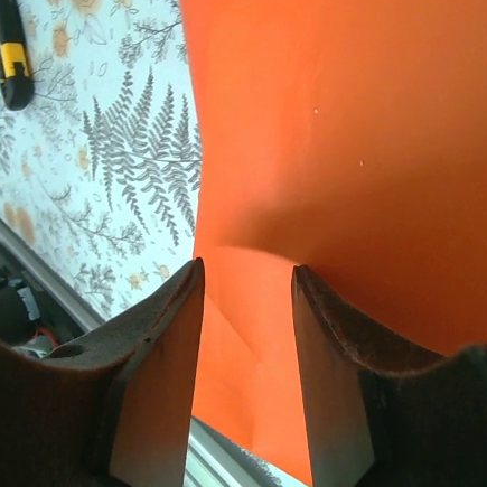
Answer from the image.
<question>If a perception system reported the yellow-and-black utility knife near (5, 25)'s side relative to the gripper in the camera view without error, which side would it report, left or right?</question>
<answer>Left.</answer>
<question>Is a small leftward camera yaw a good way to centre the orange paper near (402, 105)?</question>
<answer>No.</answer>
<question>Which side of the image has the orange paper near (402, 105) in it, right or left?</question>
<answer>Right.</answer>
